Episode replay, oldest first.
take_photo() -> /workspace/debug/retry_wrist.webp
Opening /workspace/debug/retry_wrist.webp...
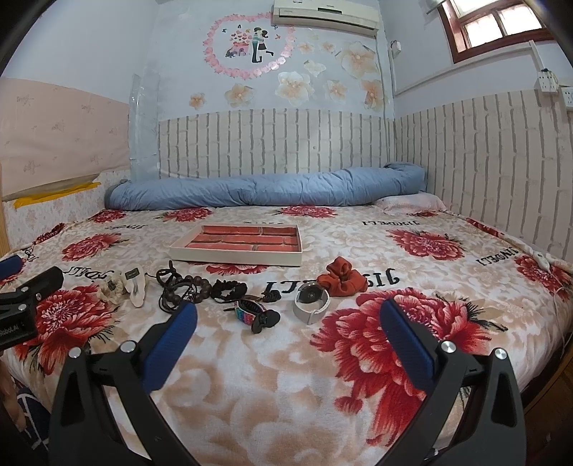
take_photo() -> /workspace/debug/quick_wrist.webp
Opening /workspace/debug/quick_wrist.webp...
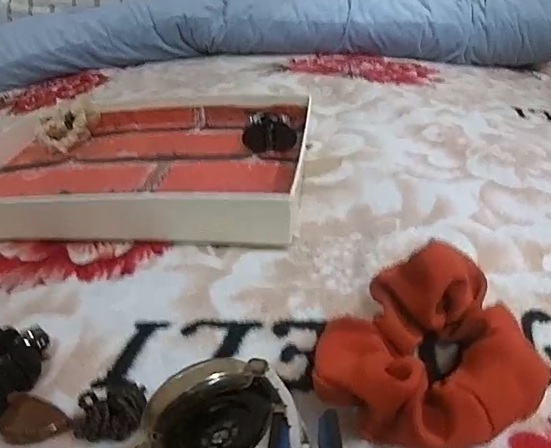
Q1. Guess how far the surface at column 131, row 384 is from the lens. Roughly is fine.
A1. 0.17 m.

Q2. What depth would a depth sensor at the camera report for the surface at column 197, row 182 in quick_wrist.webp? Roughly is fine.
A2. 0.36 m.

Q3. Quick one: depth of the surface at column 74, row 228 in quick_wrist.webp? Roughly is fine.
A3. 0.29 m.

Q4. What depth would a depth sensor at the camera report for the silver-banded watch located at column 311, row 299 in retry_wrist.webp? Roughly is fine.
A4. 0.36 m.

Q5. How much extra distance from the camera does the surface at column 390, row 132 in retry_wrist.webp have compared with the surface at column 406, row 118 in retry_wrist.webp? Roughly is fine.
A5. 0.21 m.

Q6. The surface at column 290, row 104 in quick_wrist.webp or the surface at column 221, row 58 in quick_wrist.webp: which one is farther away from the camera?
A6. The surface at column 221, row 58 in quick_wrist.webp.

